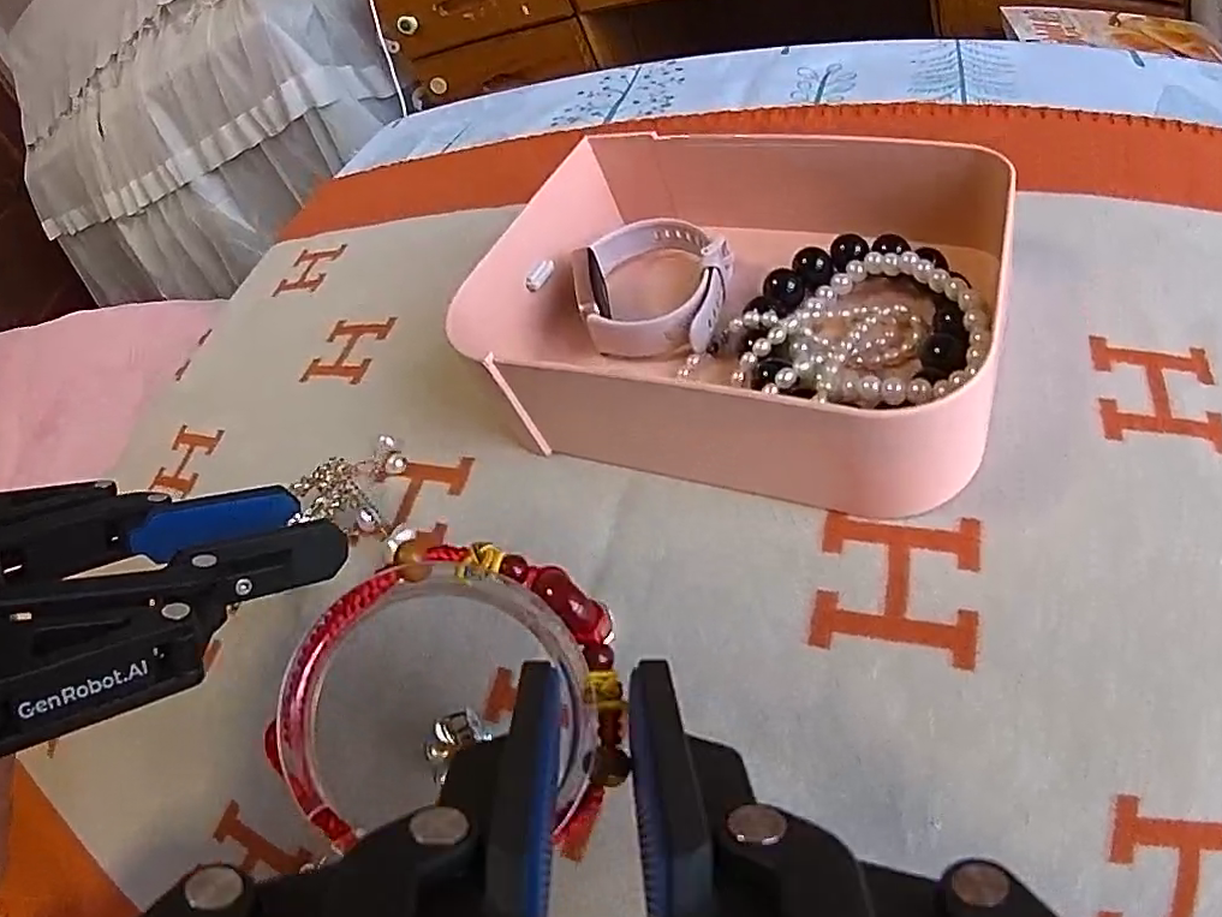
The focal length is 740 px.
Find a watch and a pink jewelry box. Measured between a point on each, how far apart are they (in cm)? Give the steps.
Watch: at (685, 326), depth ≈ 24.9 cm
Pink jewelry box: at (779, 196), depth ≈ 26.6 cm
Difference across the image ≈ 7.2 cm
Depth difference = 26.6 - 24.9 = 1.7 cm
Total distance = sqrt(difference across the image^2 + depth difference^2) = sqrt(7.2^2 + 1.7^2) = 7.4 cm
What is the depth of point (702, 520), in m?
0.218
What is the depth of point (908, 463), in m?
0.174
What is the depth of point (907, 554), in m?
0.187
